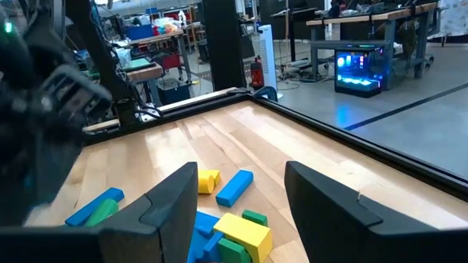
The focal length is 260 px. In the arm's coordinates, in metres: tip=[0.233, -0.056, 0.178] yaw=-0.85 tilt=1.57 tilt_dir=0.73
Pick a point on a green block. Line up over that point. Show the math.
Green block: pixel (236, 257)
Spot straight below the gripper: below the image
Gap right in the image ≈ -0.019 m
Gap up in the image ≈ 0.116 m
Image right, in the arm's axes = (cos(yaw), sin(yaw)) = (cos(-0.85), sin(-0.85)) = (0.660, -0.751)
Image up, in the arm's axes = (-sin(yaw), cos(yaw)) = (0.751, 0.660)
Move = gap right · image right + gap up · image up = -0.019 · (0.660, -0.751) + 0.116 · (0.751, 0.660) = (0.075, 0.091) m
Goal = tip + move = (0.233, -0.056) + (0.075, 0.091) = (0.308, 0.035) m
Length of the move = √(0.075² + 0.091²) = 0.118 m
Lined up already (within 0.02 m)? 0.118 ≥ 0.02, so no
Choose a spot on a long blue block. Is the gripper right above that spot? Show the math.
Long blue block: pixel (234, 189)
Spot straight below the gripper: below the image
Gap right in the image ≈ -0.012 m
Gap up in the image ≈ 0.241 m
Image right, in the arm's axes = (cos(yaw), sin(yaw)) = (cos(-0.85), sin(-0.85)) = (0.660, -0.751)
Image up, in the arm's axes = (-sin(yaw), cos(yaw)) = (0.751, 0.660)
Move = gap right · image right + gap up · image up = -0.012 · (0.660, -0.751) + 0.241 · (0.751, 0.660) = (0.173, 0.168) m
Goal = tip + move = (0.233, -0.056) + (0.173, 0.168) = (0.406, 0.112) m
Length of the move = √(0.173² + 0.168²) = 0.241 m
Lined up (within 0.02 m)? 0.241 ≥ 0.02, so no
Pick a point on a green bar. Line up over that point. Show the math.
Green bar: pixel (108, 207)
Spot straight below the gripper: below the image
Gap right in the image ≈ -0.201 m
Gap up in the image ≈ 0.229 m
Image right, in the arm's axes = (cos(yaw), sin(yaw)) = (cos(-0.85), sin(-0.85)) = (0.660, -0.751)
Image up, in the arm's axes = (-sin(yaw), cos(yaw)) = (0.751, 0.660)
Move = gap right · image right + gap up · image up = -0.201 · (0.660, -0.751) + 0.229 · (0.751, 0.660) = (0.039, 0.302) m
Goal = tip + move = (0.233, -0.056) + (0.039, 0.302) = (0.272, 0.246) m
Length of the move = √(0.039² + 0.302²) = 0.305 m
Lined up already (within 0.02 m)? 0.305 ≥ 0.02, so no
